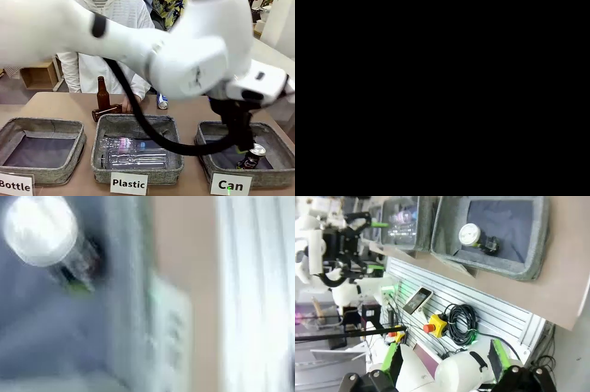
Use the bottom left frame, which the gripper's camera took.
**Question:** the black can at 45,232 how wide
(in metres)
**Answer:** roughly 0.041 metres

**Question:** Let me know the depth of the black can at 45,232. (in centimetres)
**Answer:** roughly 26.6 centimetres

